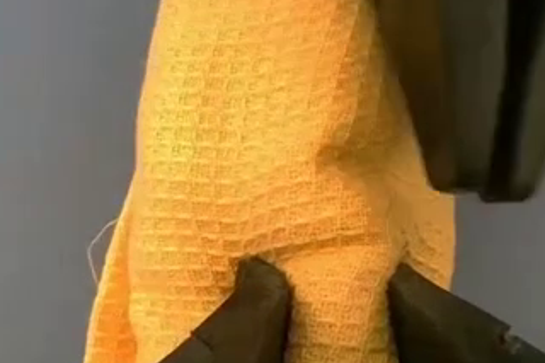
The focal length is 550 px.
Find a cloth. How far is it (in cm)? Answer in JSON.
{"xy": [281, 179], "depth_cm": 9.5}
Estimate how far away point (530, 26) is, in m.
0.067
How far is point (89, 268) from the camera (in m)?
0.125
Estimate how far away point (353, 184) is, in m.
0.095
